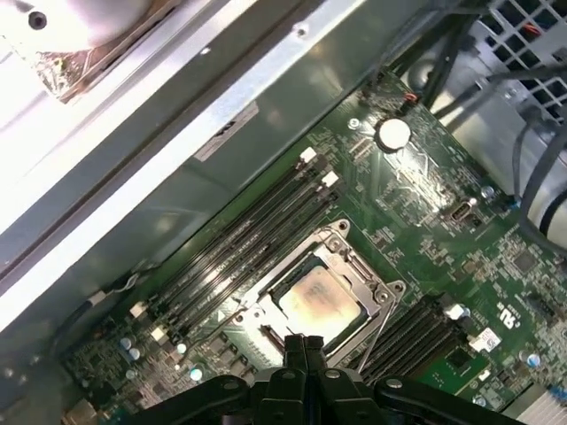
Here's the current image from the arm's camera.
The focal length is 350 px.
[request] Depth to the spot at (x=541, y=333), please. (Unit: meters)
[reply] 0.233
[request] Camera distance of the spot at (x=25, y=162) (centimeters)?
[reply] 27.0
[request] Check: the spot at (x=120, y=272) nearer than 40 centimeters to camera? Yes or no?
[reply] yes
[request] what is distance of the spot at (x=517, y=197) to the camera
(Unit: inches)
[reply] 8.2
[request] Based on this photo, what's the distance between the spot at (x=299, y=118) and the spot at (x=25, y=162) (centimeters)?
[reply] 22.1
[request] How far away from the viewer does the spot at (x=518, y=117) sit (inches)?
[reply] 9.8
